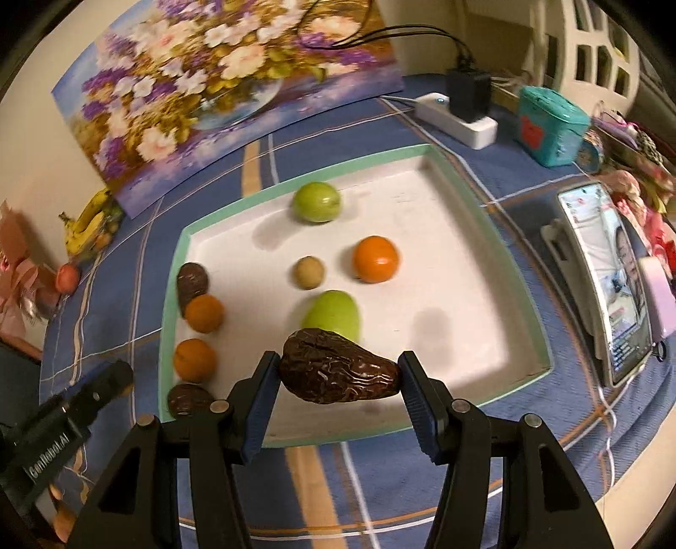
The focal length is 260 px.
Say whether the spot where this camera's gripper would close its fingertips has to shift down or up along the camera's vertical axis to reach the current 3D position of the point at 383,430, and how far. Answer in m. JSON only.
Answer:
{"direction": "down", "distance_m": 0.044}

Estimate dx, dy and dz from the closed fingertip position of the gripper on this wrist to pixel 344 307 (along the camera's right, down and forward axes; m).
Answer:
(0.004, -0.026, 0.034)

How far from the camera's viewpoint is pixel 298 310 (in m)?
0.21

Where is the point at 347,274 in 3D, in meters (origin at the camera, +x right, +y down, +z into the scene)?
(0.008, -0.012, 0.210)

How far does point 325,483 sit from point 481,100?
15.58 inches

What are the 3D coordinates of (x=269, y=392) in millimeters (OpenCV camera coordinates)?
(-26, 40, 92)

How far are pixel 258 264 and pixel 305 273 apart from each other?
0.222ft

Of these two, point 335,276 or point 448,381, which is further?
point 335,276

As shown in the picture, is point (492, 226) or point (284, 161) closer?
point (492, 226)

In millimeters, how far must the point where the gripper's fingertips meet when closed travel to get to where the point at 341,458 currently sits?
81

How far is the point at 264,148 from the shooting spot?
34.6 centimetres

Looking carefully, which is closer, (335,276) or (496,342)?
(496,342)

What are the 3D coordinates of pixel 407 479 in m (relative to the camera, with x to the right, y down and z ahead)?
(0.046, 0.124, 0.131)

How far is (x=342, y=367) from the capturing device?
0.325ft

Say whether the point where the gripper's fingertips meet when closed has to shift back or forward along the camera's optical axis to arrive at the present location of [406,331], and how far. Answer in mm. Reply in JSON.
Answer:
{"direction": "forward", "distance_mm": 49}

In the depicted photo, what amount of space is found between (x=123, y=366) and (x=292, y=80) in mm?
434

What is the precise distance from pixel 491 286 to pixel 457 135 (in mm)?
212

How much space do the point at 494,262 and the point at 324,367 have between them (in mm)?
155

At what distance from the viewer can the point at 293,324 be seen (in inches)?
7.99

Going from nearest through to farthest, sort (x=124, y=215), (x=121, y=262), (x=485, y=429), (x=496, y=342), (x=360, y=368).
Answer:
1. (x=485, y=429)
2. (x=360, y=368)
3. (x=496, y=342)
4. (x=121, y=262)
5. (x=124, y=215)

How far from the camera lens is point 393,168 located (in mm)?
242

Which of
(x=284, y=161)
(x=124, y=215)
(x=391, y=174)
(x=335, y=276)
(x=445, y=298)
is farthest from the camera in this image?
(x=124, y=215)

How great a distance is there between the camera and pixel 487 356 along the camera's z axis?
15.4cm

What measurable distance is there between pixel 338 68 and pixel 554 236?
1.277 feet

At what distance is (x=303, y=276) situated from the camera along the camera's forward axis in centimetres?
19.8

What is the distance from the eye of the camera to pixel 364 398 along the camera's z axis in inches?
3.95

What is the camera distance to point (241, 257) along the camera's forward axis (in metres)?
0.25
